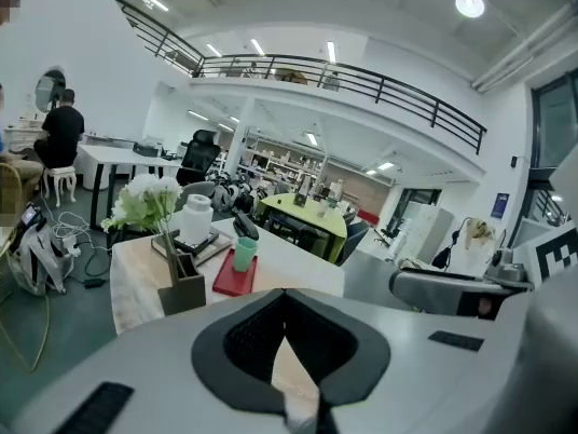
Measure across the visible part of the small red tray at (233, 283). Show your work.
True span ≈ 9.7 cm
Edge pixels: (220, 269), (253, 278)
Span in pixels = √((253 − 220)² + (278 − 269)²) = 34 px
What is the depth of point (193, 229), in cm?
43.0
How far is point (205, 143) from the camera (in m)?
1.65
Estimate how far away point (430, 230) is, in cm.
294.9
